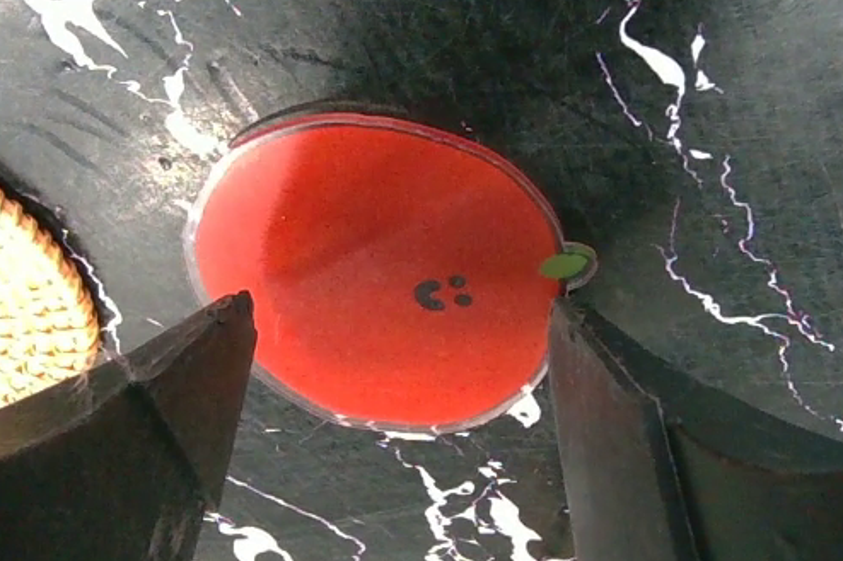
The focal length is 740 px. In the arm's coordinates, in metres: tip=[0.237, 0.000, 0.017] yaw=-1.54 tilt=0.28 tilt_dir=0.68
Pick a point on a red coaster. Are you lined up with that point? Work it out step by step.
Red coaster: pixel (384, 234)
Spot straight below the gripper: (398, 297)
Error right in the picture ≈ -0.003 m
Error up in the picture ≈ 0.016 m
Picture right, in the arm's axes = (cos(yaw), sin(yaw)) = (cos(-1.54), sin(-1.54)) = (0.031, -1.000)
Picture up, in the arm's axes = (-sin(yaw), cos(yaw)) = (1.000, 0.031)
Move = error right × picture right + error up × picture up = -0.003 × (0.031, -1.000) + 0.016 × (1.000, 0.031) = (0.016, 0.003) m
New position = tip + move = (0.237, 0.000) + (0.016, 0.003) = (0.253, 0.003) m
Length of the move = √(0.016² + 0.003²) = 0.016 m
Lined up (within 0.02 m)? 0.016 < 0.02, so yes
